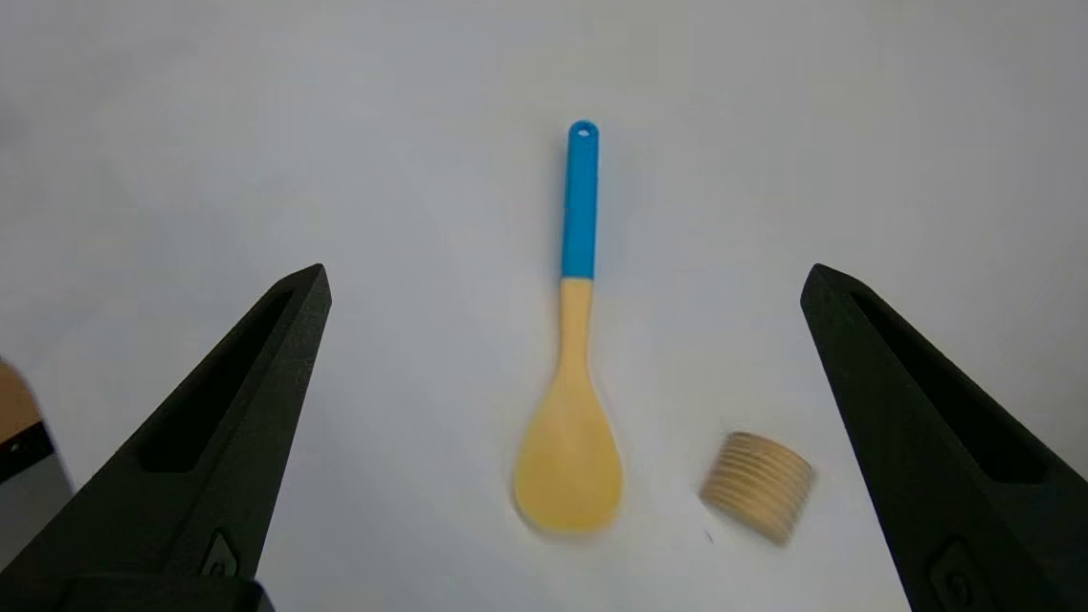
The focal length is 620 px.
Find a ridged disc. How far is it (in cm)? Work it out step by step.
Location: (758, 487)
Opposite edges: (739, 522), (781, 444)
Size in pixels = sqrt((781 - 739)^2 + (522 - 444)^2) = 89 px
Physical size ≈ 3.4 cm
Distance = focal length * physical size / size in pixels = 620 * 3.4 / 89 = 23.7 cm
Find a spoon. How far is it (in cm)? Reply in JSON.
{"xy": [575, 364], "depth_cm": 25.9}
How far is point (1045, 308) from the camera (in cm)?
28.0
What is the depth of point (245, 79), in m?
0.332
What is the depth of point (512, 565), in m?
0.233
